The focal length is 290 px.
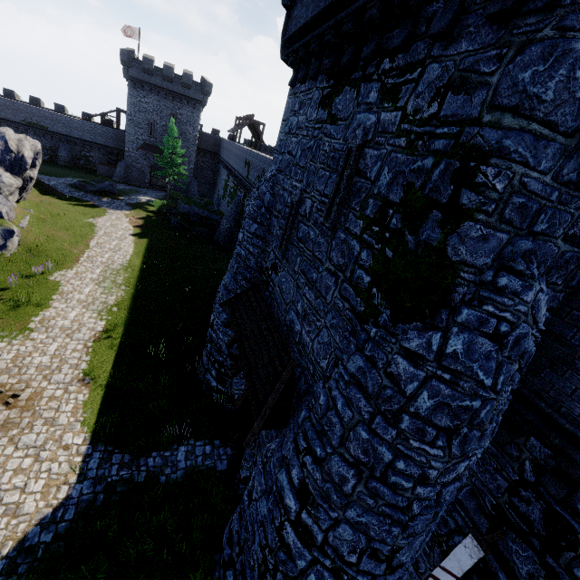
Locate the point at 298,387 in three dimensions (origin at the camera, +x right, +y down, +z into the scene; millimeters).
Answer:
(217, 2453, 7301)

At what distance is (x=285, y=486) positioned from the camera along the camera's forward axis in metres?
5.88

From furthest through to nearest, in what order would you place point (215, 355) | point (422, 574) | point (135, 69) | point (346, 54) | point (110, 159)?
point (110, 159) → point (135, 69) → point (215, 355) → point (422, 574) → point (346, 54)

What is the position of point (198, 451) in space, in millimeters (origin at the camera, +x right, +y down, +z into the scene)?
(-3501, 6219, 11148)

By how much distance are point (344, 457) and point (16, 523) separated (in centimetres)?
941

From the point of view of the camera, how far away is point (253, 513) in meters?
7.00

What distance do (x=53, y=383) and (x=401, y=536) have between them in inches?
517

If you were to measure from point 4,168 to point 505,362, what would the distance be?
31328 mm

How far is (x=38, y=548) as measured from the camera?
296 inches

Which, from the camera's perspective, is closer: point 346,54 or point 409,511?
point 409,511

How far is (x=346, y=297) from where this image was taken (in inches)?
229

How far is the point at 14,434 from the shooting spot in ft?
31.4

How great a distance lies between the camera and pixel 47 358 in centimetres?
1251

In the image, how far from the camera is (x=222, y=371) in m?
13.0

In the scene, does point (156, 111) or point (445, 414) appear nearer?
point (445, 414)

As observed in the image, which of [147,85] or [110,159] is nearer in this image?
[147,85]

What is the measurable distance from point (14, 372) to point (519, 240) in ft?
53.8

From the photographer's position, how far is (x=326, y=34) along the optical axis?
7215 mm

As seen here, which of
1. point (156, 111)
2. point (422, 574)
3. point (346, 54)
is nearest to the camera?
point (346, 54)

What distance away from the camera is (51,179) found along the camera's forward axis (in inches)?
1336

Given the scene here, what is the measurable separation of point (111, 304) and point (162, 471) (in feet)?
35.2

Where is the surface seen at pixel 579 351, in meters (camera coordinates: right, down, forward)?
(4.62, 0.98, 4.63)

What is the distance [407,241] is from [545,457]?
15.7 ft
